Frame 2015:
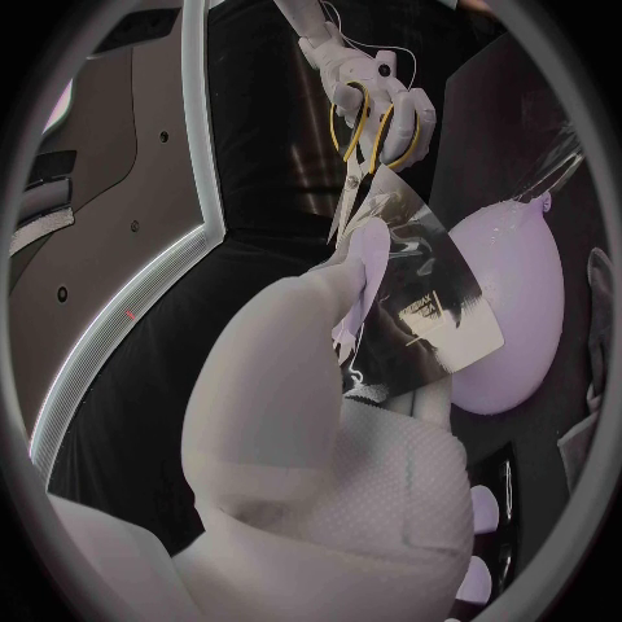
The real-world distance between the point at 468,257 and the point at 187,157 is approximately 1746 millimeters.
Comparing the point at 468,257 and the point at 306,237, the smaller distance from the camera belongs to the point at 468,257.
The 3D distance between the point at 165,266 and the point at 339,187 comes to 1423 millimeters.
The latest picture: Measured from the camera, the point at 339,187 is 1081 millimeters away.
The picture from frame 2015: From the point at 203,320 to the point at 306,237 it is 908 millimeters.
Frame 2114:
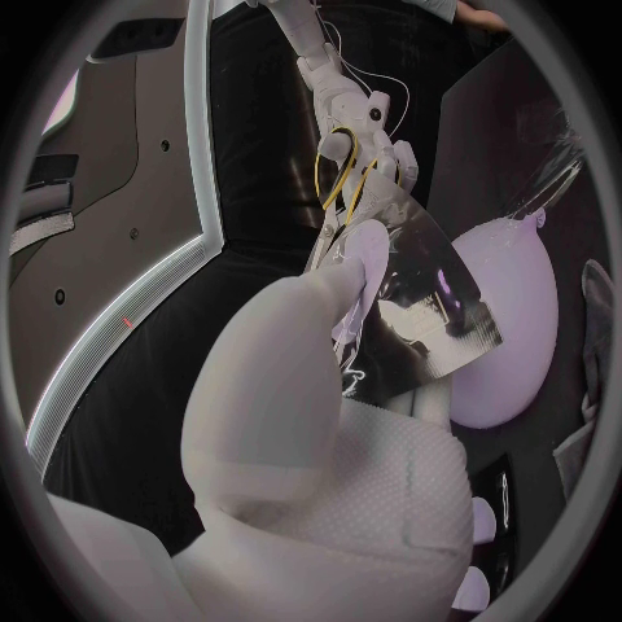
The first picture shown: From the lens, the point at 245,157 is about 1162 millimeters away.
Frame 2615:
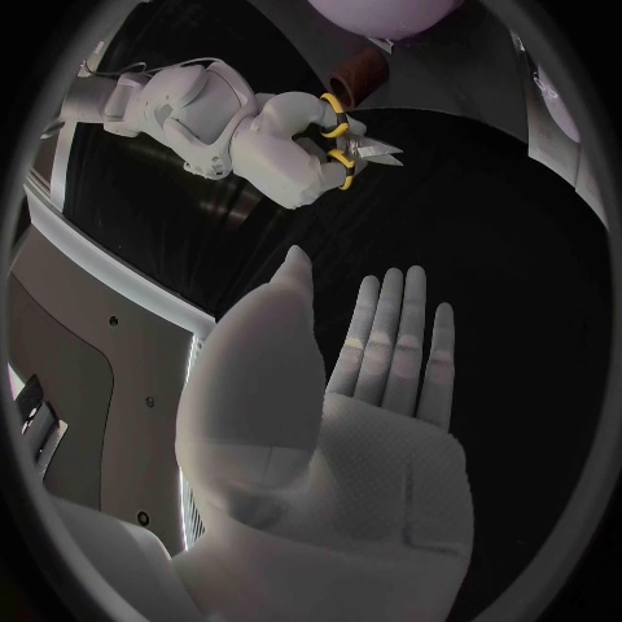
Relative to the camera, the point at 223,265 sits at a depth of 1364 millimeters.
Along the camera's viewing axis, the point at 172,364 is 1119 millimeters out.
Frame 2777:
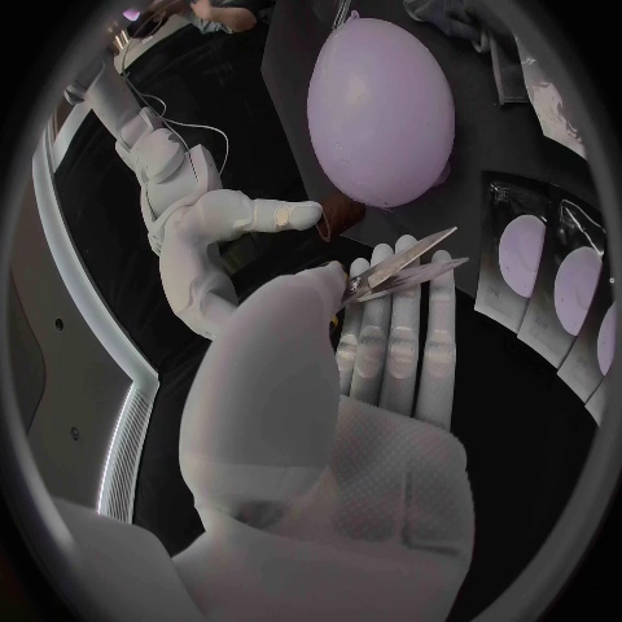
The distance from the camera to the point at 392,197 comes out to 153 millimeters.
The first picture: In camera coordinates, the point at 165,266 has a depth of 1111 millimeters.
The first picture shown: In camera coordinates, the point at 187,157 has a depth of 1004 millimeters.
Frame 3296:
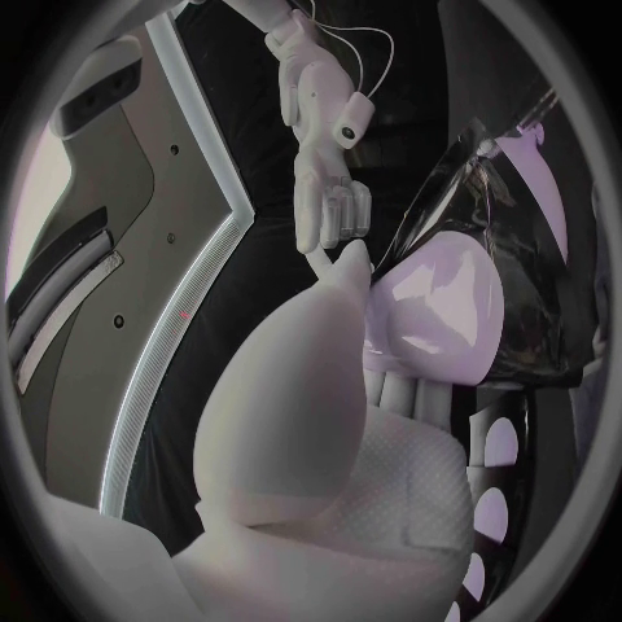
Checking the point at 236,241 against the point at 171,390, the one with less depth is the point at 171,390.
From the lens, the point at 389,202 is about 1048 millimeters away.
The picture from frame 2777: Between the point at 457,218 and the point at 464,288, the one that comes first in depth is the point at 457,218.
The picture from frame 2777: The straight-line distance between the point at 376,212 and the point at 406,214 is 91 millimeters.
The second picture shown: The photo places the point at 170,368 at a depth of 771 millimeters.
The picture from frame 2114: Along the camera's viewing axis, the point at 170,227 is 1077 millimeters out.
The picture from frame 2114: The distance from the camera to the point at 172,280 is 1208 millimeters.
